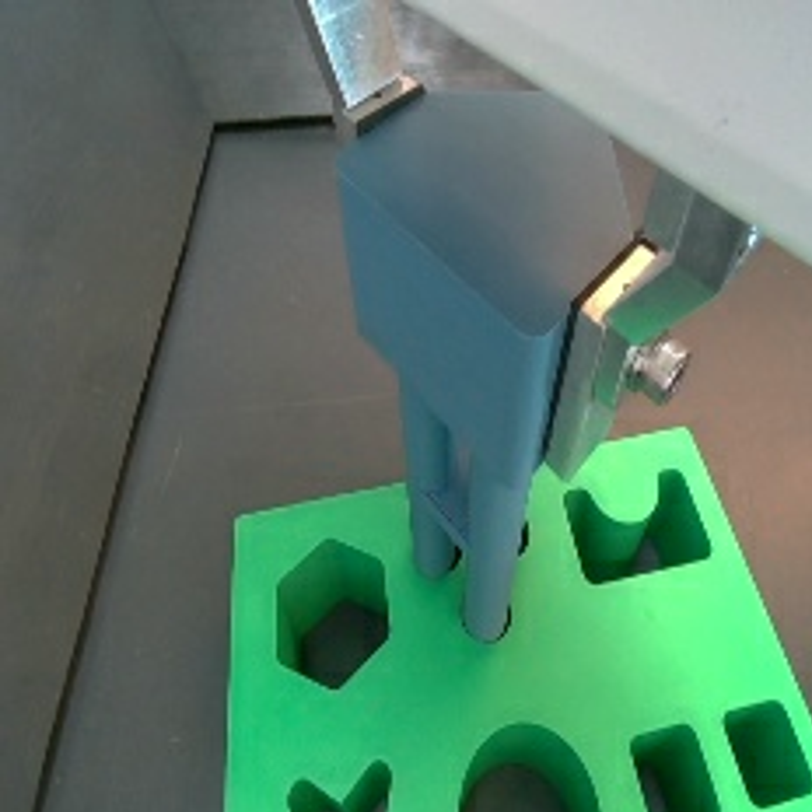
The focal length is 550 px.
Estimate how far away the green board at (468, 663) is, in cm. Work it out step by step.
True size ≈ 23.1 cm
Edge pixels: (232, 663), (785, 663)
Size in pixels = 785 − 232 = 553 px
Depth = focal length × true size ÷ size in pixels = 550 × 23.1 ÷ 553 = 23.0 cm
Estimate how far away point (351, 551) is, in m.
0.26
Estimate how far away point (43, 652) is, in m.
0.27
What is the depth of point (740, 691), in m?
0.22
